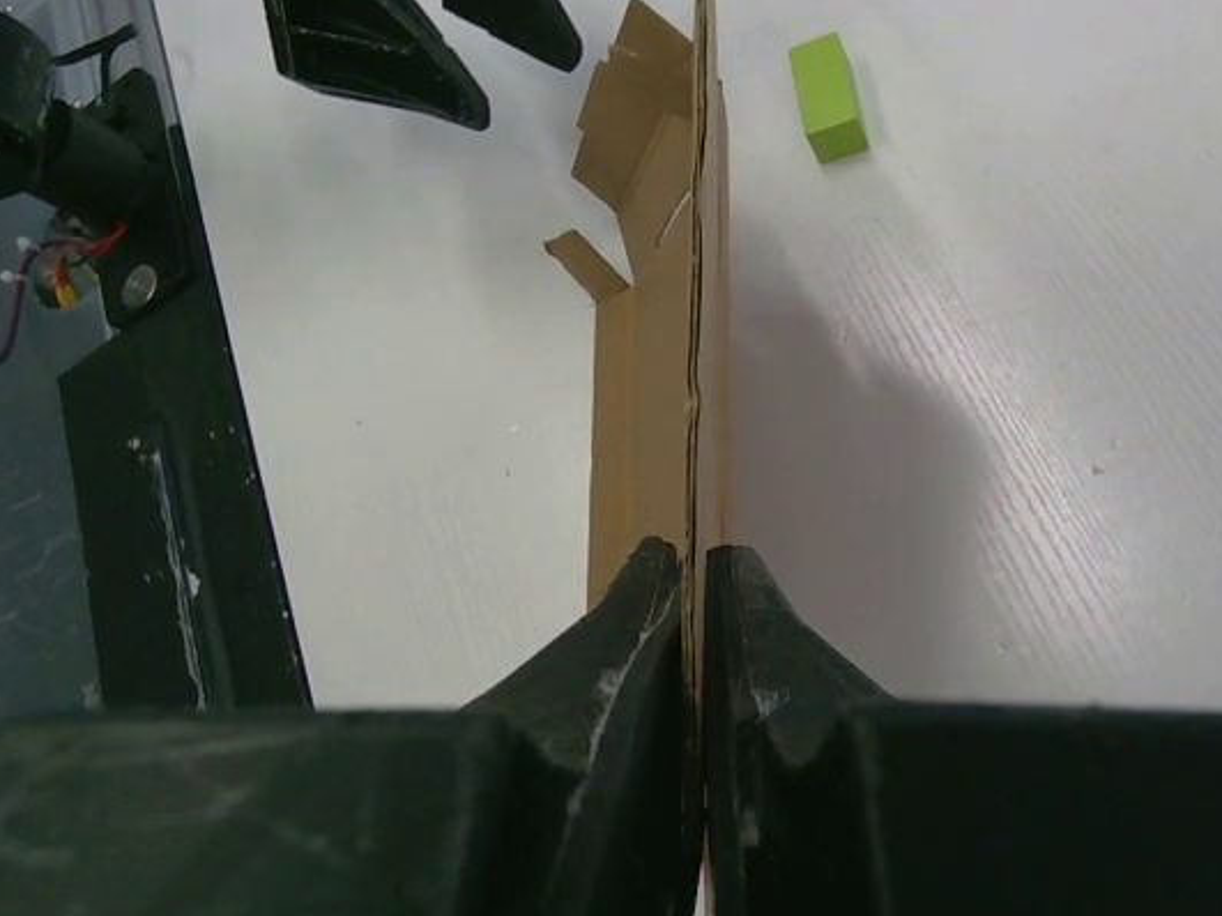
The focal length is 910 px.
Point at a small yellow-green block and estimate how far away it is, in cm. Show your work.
Pixel: (834, 123)
Endpoints: (814, 39), (841, 158)
Apparent span = √((841 − 814)² + (158 − 39)²) = 122 px
Actual span ≈ 5.6 cm
Depth = focal length × actual span / apparent span = 910 × 5.6 / 122 = 41.8 cm
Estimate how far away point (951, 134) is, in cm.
40.8
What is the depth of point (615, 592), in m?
0.114
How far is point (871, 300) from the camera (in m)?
0.402
